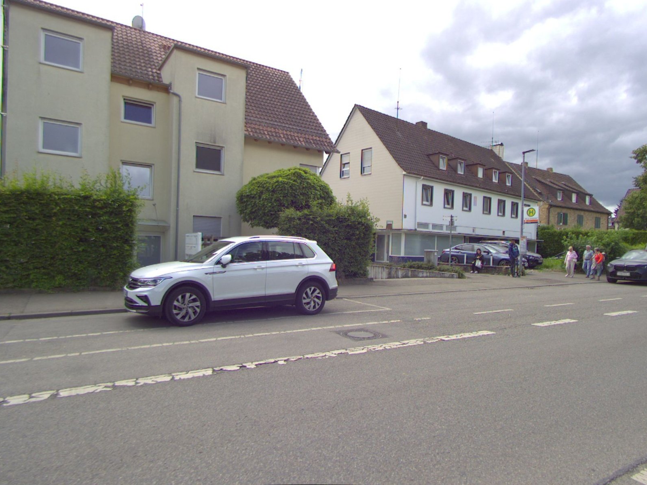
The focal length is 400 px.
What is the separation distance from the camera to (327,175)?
33.5 m

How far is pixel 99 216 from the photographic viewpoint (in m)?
10.2

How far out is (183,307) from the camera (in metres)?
7.10

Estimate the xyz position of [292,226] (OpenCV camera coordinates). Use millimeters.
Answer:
(-1043, -498, 13302)

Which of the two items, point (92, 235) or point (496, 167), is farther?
point (496, 167)

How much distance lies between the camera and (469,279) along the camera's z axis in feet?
55.3

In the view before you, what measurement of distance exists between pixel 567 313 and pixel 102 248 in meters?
11.6

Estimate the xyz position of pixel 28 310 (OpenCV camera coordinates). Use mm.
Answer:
(-5692, 1259, 7560)

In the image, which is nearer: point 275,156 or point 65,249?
point 65,249

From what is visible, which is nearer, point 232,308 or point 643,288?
point 232,308

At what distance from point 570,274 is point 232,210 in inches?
694

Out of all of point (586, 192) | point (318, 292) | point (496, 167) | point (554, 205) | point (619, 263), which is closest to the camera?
point (318, 292)

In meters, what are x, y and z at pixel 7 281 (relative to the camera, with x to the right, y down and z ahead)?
(-7.49, 0.90, 9.28)

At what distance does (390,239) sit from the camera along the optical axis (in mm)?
27613

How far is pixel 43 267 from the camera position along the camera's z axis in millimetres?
9634

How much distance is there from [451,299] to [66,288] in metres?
10.2

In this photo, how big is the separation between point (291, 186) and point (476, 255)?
471 inches

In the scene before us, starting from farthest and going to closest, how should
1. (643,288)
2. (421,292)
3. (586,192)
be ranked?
(586,192), (643,288), (421,292)

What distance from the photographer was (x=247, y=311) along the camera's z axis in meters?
8.39

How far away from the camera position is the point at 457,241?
31105 mm

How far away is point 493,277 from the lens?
17876 mm

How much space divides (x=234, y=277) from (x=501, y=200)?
34.2 metres

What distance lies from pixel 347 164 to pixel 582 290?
19970 mm
